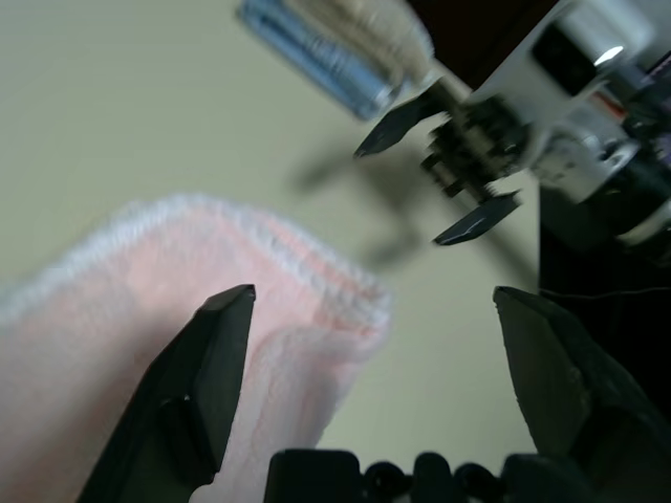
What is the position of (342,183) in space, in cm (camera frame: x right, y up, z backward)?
(0.5, 6.3, -35.7)

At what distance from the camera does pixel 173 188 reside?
0.259 metres

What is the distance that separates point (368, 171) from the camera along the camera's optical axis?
0.390 m

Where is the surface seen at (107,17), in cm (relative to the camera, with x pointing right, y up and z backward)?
(-17.9, 18.7, -31.7)

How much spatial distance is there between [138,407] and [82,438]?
0.125m

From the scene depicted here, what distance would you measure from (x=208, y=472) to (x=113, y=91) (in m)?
0.279

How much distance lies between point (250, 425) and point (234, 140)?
0.209 m

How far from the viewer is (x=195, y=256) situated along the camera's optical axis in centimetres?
23.9

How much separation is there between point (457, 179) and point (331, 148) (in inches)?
5.07

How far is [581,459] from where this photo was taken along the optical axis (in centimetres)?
7.7

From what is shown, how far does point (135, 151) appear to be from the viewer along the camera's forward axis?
0.259 m

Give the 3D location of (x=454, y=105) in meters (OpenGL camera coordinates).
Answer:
(0.083, 0.106, -0.288)

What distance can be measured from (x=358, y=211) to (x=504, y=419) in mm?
195

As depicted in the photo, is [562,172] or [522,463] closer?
[522,463]

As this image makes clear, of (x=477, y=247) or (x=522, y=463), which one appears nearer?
(x=522, y=463)

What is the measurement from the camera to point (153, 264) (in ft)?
0.727

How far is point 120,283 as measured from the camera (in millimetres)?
206

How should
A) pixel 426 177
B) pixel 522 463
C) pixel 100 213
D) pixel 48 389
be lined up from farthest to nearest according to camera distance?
pixel 426 177, pixel 100 213, pixel 48 389, pixel 522 463

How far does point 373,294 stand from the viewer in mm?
300

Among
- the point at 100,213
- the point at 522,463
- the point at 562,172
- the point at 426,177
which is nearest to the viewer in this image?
the point at 522,463

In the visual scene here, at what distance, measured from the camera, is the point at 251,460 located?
0.193m

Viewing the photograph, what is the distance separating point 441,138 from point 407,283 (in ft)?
0.371

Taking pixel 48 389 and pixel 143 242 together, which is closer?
pixel 48 389
